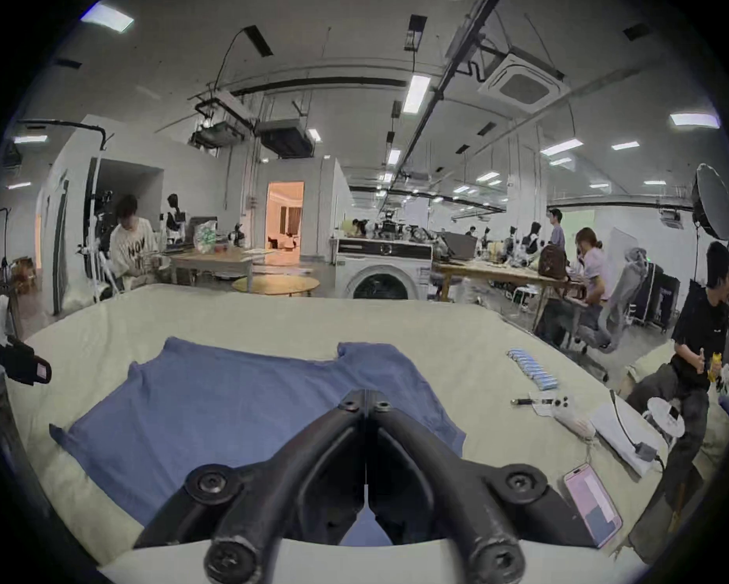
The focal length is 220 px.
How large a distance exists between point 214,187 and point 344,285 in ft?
18.79

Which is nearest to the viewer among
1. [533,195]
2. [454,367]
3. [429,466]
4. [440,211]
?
[429,466]

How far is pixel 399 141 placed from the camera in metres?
6.97

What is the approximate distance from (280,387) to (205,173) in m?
6.32

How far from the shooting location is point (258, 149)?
511.1 cm

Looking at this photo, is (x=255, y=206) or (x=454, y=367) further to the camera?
(x=255, y=206)

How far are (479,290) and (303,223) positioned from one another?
4814 mm

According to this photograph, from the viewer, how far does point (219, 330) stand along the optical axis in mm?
577

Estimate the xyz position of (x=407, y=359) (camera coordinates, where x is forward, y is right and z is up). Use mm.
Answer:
(476, 95, -151)

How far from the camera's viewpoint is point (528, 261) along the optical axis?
3386mm

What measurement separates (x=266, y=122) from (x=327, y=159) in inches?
81.91

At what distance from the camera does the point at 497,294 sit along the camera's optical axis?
4022mm

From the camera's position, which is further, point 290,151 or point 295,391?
point 290,151

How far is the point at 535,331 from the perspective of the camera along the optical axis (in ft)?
5.57

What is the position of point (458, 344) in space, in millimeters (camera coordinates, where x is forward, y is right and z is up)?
(617, 282, -157)

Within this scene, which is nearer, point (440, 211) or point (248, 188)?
point (248, 188)

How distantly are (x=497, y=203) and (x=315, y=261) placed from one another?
7068 millimetres

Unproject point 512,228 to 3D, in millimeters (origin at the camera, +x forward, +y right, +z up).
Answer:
(4333, 3469, 1486)

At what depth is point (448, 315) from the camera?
890 millimetres

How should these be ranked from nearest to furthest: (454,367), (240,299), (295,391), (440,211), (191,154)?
1. (295,391)
2. (454,367)
3. (240,299)
4. (191,154)
5. (440,211)

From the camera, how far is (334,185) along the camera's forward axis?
230.65 inches

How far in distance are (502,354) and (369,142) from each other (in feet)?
28.08

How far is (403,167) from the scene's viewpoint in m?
7.16
